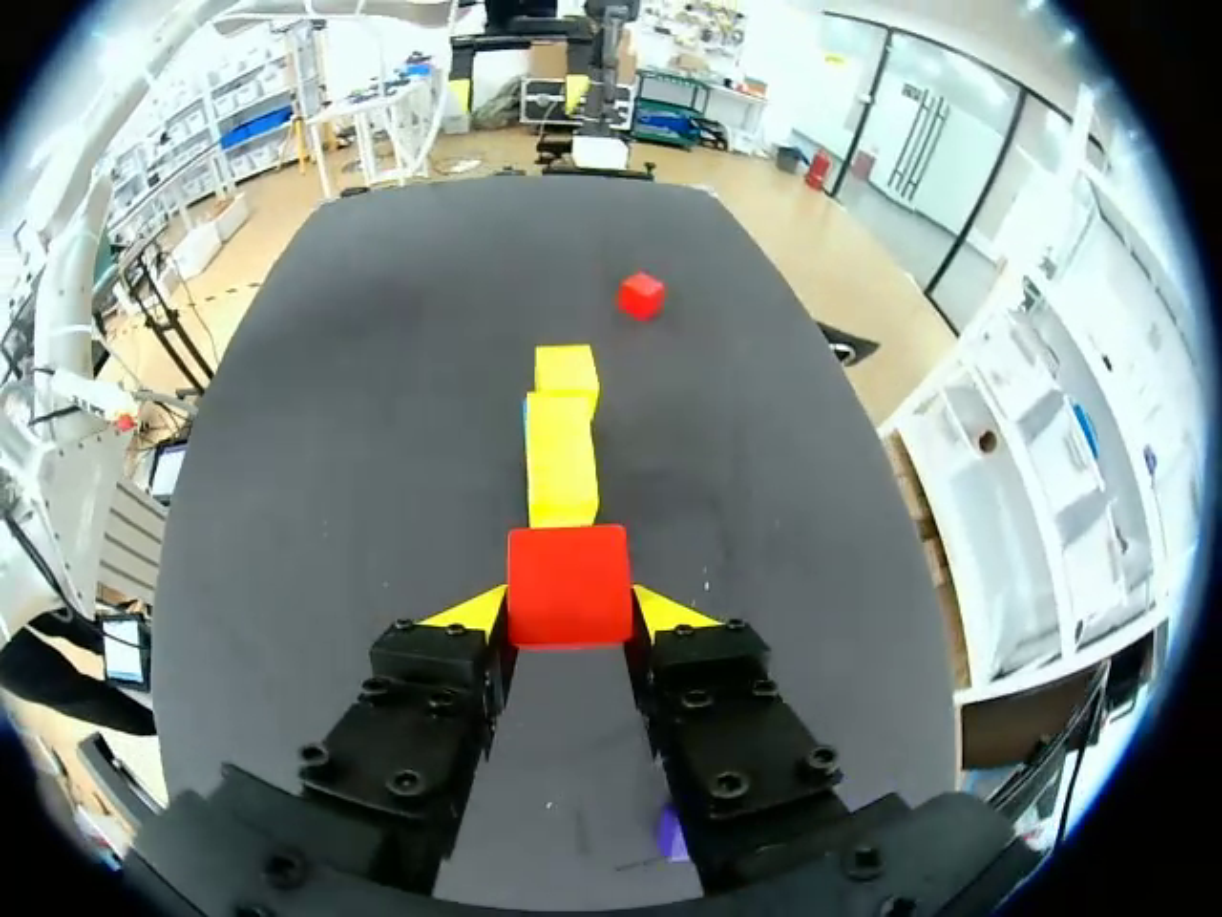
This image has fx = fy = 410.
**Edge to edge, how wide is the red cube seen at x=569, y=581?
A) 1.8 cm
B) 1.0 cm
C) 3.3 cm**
C

